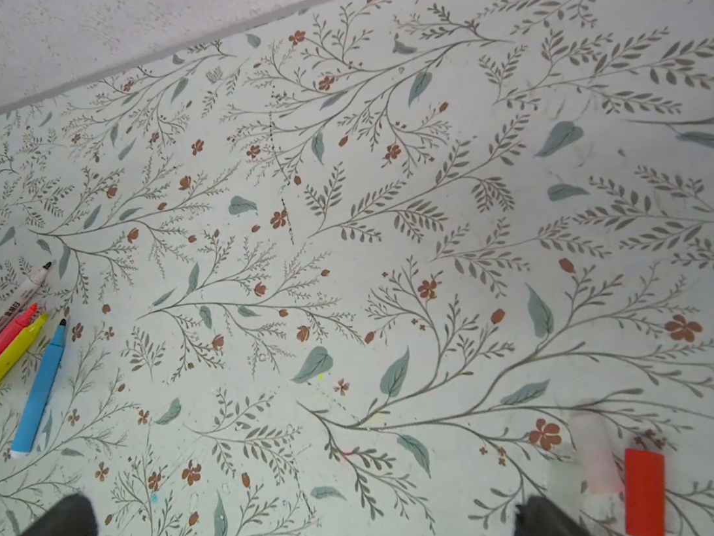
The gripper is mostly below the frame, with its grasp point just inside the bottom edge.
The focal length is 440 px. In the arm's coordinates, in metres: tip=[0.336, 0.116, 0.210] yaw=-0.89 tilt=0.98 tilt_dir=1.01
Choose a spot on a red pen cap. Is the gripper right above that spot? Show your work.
Red pen cap: pixel (645, 495)
Where the gripper would land: (448, 501)
Error right in the image ≈ 0.095 m
Error up in the image ≈ 0.003 m
Image right, in the arm's axes = (cos(yaw), sin(yaw)) = (cos(-0.89), sin(-0.89)) = (0.629, -0.777)
Image up, in the arm's axes = (-sin(yaw), cos(yaw)) = (0.777, 0.629)
Move = error right × image right + error up × image up = 0.095 × (0.629, -0.777) + 0.003 × (0.777, 0.629) = (0.062, -0.072) m
New position = tip + move = (0.336, 0.116) + (0.062, -0.072) = (0.398, 0.044) m
Length of the move = √(0.062² + (-0.072)²) = 0.095 m
Lined up (within 0.02 m)? 0.095 ≥ 0.02, so no
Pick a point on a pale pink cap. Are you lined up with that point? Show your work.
Pale pink cap: pixel (594, 453)
Where the gripper would land: (448, 501)
Error right in the image ≈ 0.079 m
Error up in the image ≈ 0.022 m
Image right, in the arm's axes = (cos(yaw), sin(yaw)) = (cos(-0.89), sin(-0.89)) = (0.629, -0.777)
Image up, in the arm's axes = (-sin(yaw), cos(yaw)) = (0.777, 0.629)
Move = error right × image right + error up × image up = 0.079 × (0.629, -0.777) + 0.022 × (0.777, 0.629) = (0.067, -0.048) m
New position = tip + move = (0.336, 0.116) + (0.067, -0.048) = (0.403, 0.068) m
Length of the move = √(0.067² + (-0.048)²) = 0.082 m
Lined up (within 0.02 m)? 0.082 ≥ 0.02, so no
